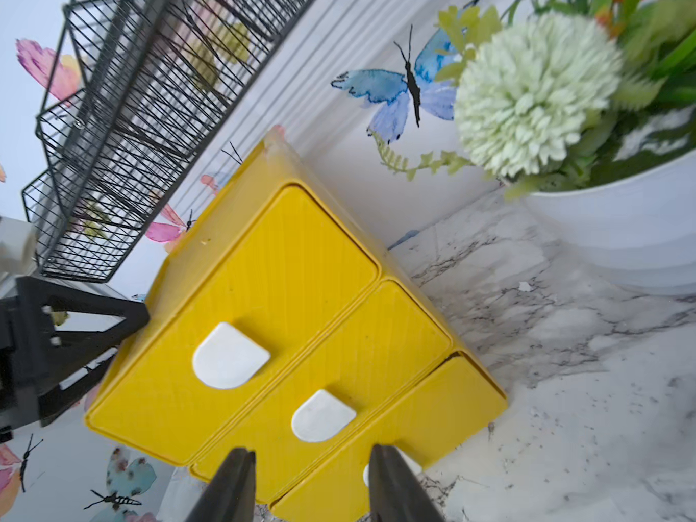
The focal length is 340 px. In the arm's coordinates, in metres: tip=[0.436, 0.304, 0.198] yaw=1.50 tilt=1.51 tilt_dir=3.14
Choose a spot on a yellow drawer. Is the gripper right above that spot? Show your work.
Yellow drawer: pixel (387, 346)
Where the gripper would land: below the image
Gap right in the image ≈ -0.002 m
Gap up in the image ≈ 0.103 m
Image right, in the arm's axes = (cos(yaw), sin(yaw)) = (cos(1.50), sin(1.50)) = (0.071, 0.997)
Image up, in the arm's axes = (-sin(yaw), cos(yaw)) = (-0.997, 0.071)
Move = gap right * image right + gap up * image up = -0.002 * (0.071, 0.997) + 0.103 * (-0.997, 0.071) = (-0.103, 0.005) m
New position = tip + move = (0.436, 0.304) + (-0.103, 0.005) = (0.333, 0.309) m
Distance to move = sqrt((-0.103)^2 + 0.005^2) = 0.103 m
Lined up (within 0.02 m)? 0.103 >= 0.02, so no
